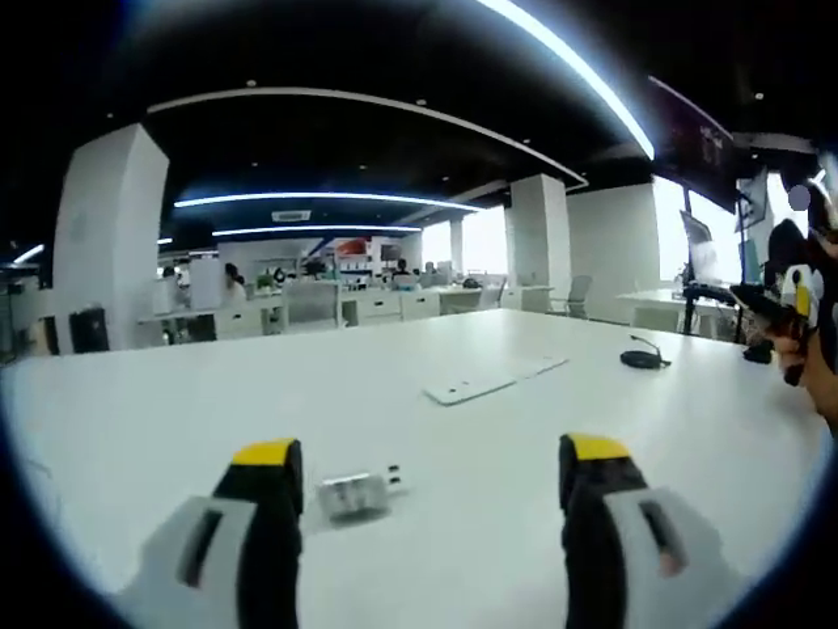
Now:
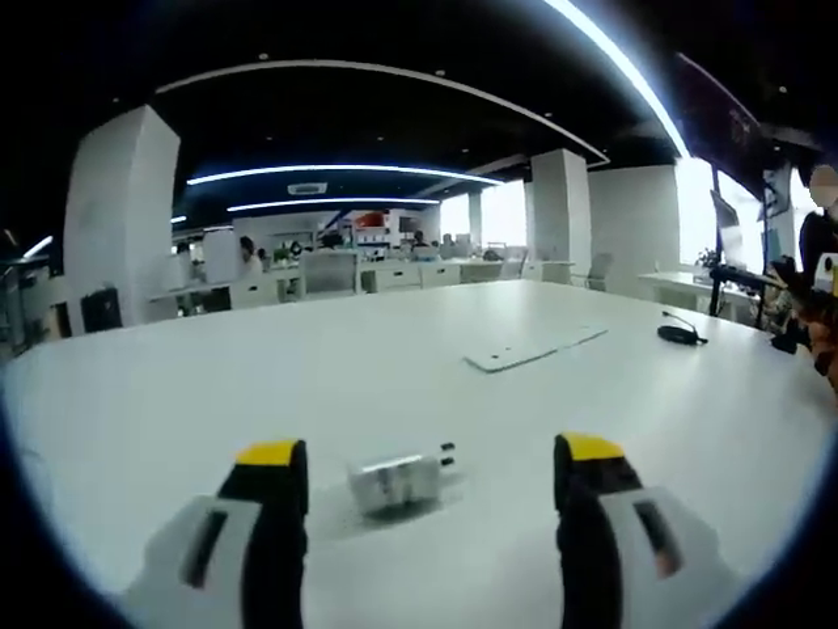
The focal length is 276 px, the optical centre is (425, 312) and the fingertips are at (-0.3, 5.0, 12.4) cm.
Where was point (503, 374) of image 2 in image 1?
[459, 406]
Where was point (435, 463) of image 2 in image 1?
[382, 480]
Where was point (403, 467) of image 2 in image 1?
[355, 482]
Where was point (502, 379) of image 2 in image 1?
[458, 411]
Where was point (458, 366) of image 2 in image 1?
[417, 399]
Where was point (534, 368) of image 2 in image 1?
[491, 400]
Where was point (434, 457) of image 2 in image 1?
[380, 476]
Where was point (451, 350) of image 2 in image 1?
[414, 385]
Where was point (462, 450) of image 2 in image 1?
[410, 470]
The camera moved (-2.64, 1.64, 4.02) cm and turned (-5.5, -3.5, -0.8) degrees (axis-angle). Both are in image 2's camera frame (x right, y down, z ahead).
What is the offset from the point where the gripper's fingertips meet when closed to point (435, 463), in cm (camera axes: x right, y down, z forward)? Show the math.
Match in image 1: (382, 480)
Lens distortion: too large to triangulate
Depth by eye ≈ 12.9 cm
Right of the camera ≈ 0.5 cm
Down from the camera ≈ 7.9 cm
Offset = (right, down, depth) − fingertips = (0.5, 7.9, 12.9) − (-0.3, 5.0, 12.4) = (0.8, 2.9, 0.5) cm
Would closing now pinch that exact spot? no
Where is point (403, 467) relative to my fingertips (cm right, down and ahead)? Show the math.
Match in image 1: (355, 482)
Lens distortion: too large to triangulate
Depth by eye ≈ 12.2 cm
Right of the camera ≈ -1.1 cm
Down from the camera ≈ 7.7 cm
Offset = (right, down, depth) − fingertips = (-1.1, 7.7, 12.2) − (-0.3, 5.0, 12.4) = (-0.8, 2.7, -0.2) cm
Would closing now pinch that exact spot? no
